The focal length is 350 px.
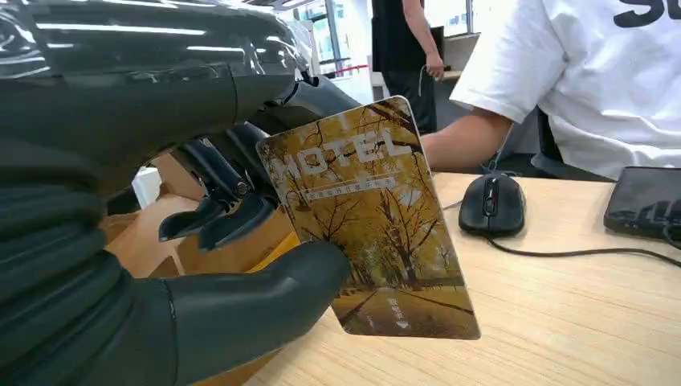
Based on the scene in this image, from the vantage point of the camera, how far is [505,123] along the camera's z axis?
24.99 inches

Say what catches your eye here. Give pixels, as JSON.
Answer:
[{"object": "hotel card", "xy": [374, 216]}]

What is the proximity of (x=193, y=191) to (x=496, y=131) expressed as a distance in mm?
538

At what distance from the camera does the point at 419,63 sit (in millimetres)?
1861

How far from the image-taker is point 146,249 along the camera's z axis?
0.834 feet

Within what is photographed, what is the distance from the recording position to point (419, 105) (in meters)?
1.977

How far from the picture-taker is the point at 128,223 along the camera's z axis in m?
0.305

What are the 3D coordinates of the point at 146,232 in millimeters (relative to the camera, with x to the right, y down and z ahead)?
(-163, 31, 278)

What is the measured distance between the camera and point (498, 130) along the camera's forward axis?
631mm

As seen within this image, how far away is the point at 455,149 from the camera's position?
2.040 ft

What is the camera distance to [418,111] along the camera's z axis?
1998 millimetres

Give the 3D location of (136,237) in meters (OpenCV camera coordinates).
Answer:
(-0.172, 0.035, 0.279)
